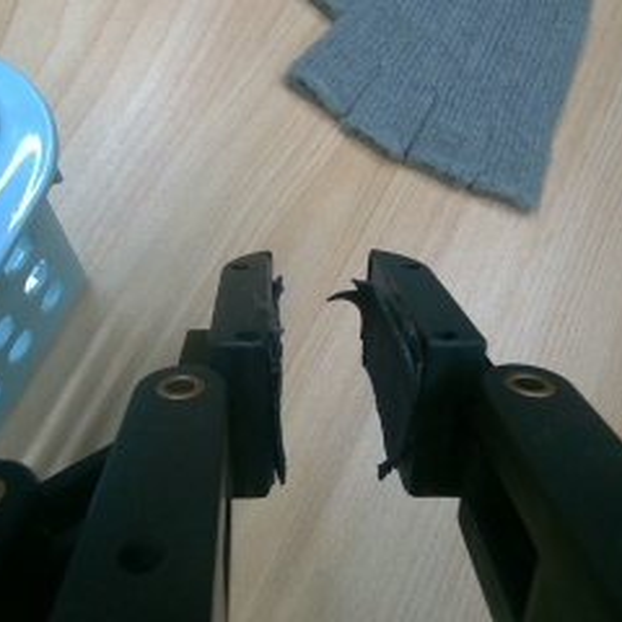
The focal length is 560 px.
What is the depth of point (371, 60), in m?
0.200
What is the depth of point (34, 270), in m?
0.133
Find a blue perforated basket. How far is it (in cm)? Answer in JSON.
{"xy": [6, 167], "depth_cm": 8.8}
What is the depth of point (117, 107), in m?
0.186
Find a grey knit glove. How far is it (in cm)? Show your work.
Position in the image: (460, 89)
Endpoints: (319, 40), (562, 107)
Span in the image = sqrt((562 - 319)^2 + (107 - 40)^2) = 252 px
Actual span ≈ 9.1 cm
Depth = focal length * actual span / span in the image = 560 * 9.1 / 252 = 20.2 cm
